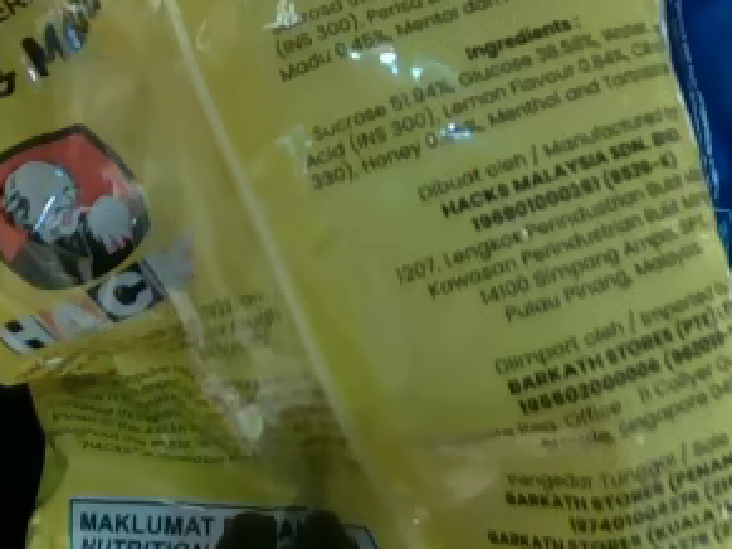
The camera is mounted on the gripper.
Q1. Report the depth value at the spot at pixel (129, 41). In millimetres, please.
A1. About 85 millimetres.

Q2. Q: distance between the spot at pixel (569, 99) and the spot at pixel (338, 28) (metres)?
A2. About 0.024 metres.

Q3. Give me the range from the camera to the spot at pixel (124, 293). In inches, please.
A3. About 3.7 inches.

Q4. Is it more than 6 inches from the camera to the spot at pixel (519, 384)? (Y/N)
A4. N.

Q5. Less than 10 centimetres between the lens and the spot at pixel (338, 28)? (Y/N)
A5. Y.

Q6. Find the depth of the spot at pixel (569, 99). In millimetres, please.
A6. About 84 millimetres.

